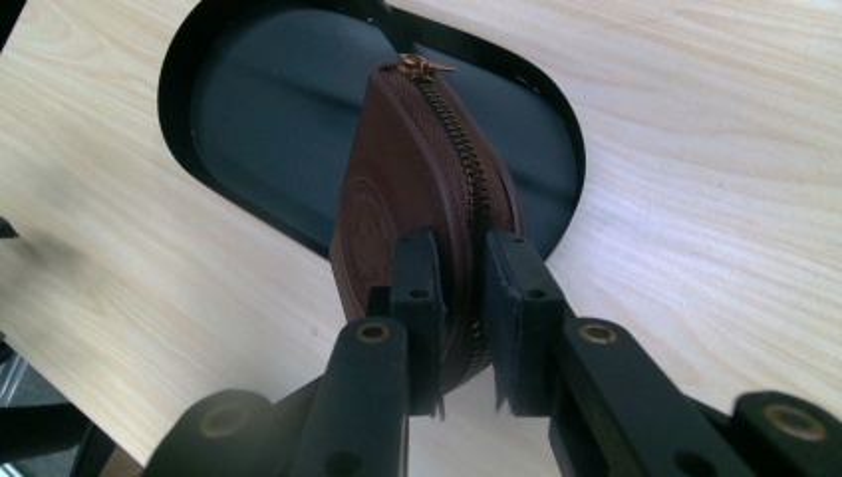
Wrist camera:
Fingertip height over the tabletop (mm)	147
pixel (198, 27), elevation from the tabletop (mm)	20
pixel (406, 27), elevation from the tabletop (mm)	24
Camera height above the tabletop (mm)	258
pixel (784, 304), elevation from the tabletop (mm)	0
